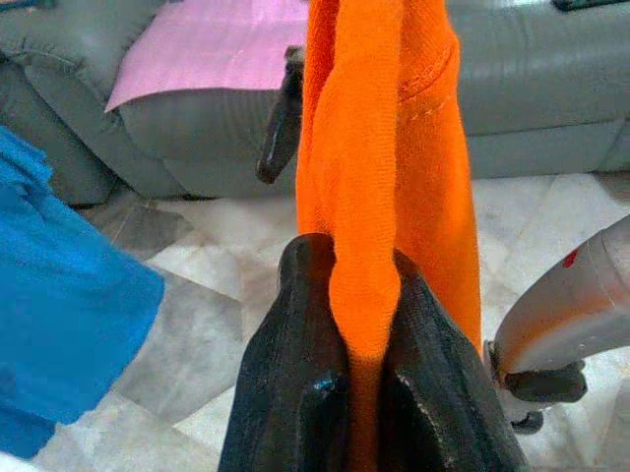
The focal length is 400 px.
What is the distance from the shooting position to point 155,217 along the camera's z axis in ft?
3.78

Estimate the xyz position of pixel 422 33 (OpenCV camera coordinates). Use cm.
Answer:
(2.3, -4.5, 8.7)

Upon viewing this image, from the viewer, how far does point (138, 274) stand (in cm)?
86.2

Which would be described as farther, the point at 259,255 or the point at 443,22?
the point at 259,255

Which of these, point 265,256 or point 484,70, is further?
point 265,256

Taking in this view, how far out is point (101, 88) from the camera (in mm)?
844

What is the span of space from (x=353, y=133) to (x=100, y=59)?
95.6cm

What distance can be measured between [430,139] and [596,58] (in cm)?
82.8

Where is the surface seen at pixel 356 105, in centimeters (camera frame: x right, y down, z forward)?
(0.6, -2.2, 6.5)

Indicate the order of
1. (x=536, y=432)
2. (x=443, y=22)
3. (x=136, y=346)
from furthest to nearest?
(x=136, y=346) > (x=536, y=432) > (x=443, y=22)

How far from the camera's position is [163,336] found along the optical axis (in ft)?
3.03

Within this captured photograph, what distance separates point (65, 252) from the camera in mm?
716

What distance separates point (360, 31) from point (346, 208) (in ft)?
0.10

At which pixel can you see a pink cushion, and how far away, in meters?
(207,50), 0.830 meters

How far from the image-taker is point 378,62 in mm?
65

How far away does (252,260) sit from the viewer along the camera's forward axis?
3.331ft

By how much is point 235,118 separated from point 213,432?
643mm

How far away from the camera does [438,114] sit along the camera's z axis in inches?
3.74
